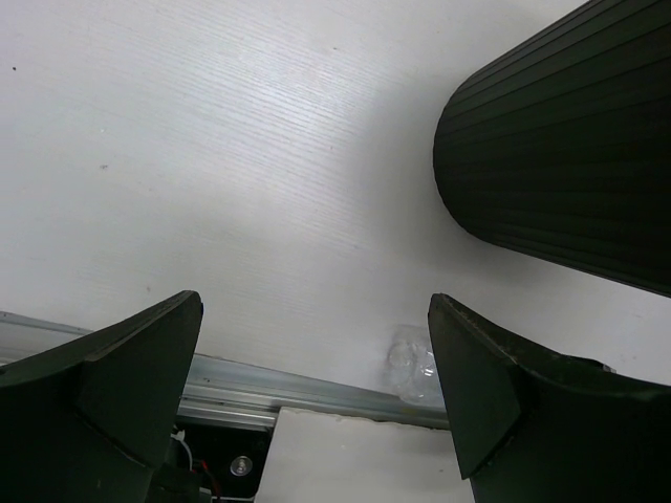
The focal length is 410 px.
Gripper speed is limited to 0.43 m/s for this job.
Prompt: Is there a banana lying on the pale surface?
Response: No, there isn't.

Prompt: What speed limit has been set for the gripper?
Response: 0.43 m/s

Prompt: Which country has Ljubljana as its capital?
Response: Ljubljana is the capital of Slovenia.

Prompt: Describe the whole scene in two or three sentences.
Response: A pale, lightly marked surface fills most of the view, with a black ribbed object at the upper right and the two dark fingers of a gripper at the bottom. A clear, see-through item lies near the right finger. A metal rail runs along the lower edge of the surface, with a dark gap holding some wires below it.

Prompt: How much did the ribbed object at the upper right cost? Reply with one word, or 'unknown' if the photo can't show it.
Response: Unknown

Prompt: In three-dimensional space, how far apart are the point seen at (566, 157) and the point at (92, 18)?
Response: 34.7 centimetres.

